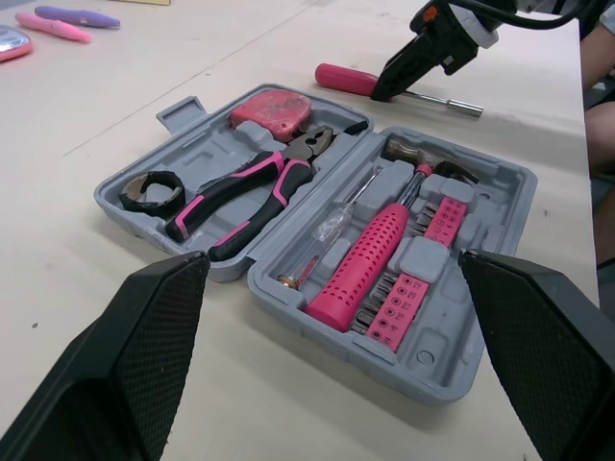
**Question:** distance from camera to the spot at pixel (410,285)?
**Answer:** From where the picture was taken, the spot at pixel (410,285) is about 192 mm away.

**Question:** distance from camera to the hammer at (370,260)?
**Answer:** From where the picture was taken, the hammer at (370,260) is about 203 mm away.

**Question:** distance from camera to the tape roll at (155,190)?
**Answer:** From where the picture was taken, the tape roll at (155,190) is about 245 mm away.

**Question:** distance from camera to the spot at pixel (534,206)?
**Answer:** From where the picture was taken, the spot at pixel (534,206) is about 255 mm away.

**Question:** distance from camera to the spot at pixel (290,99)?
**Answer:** From where the picture was taken, the spot at pixel (290,99) is about 324 mm away.

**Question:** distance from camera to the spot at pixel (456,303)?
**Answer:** From where the picture was taken, the spot at pixel (456,303) is about 187 mm away.

